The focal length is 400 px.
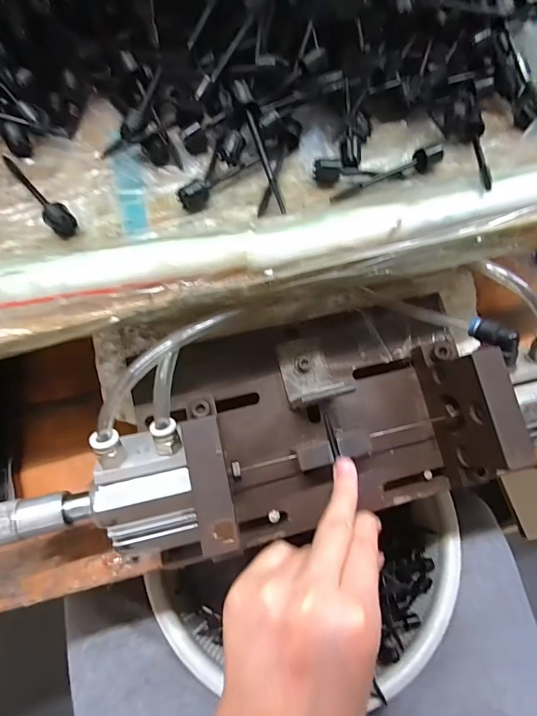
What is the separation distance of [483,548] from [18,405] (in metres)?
0.520

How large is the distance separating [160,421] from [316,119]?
24.0 cm

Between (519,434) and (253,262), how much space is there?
0.183 meters

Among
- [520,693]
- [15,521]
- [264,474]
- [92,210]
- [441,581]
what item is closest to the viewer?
[15,521]

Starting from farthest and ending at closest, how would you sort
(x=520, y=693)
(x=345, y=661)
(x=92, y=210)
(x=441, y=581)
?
(x=441, y=581) → (x=520, y=693) → (x=92, y=210) → (x=345, y=661)

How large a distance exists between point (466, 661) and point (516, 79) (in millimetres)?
501

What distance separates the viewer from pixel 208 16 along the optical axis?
279mm

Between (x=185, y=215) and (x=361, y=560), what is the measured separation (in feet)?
0.719

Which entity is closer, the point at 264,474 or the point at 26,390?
the point at 264,474

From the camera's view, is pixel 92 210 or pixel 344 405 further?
pixel 344 405

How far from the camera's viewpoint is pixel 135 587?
1.397 ft

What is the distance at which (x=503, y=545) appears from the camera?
497 mm

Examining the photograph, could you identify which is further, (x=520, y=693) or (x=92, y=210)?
(x=520, y=693)

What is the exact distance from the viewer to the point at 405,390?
0.300 meters

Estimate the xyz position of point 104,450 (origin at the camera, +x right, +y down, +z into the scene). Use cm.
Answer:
(-8.7, 4.9, 21.0)

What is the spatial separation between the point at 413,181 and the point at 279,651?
0.273 m

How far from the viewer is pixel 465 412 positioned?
0.838ft

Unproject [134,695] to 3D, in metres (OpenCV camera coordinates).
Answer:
(-0.125, 0.316, 0.370)

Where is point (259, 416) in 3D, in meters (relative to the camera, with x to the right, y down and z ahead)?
(-0.006, 0.042, 0.287)

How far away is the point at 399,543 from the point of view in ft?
1.531

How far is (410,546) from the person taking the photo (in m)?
0.473

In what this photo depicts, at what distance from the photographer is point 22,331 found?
205 mm

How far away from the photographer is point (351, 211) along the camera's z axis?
0.232 m
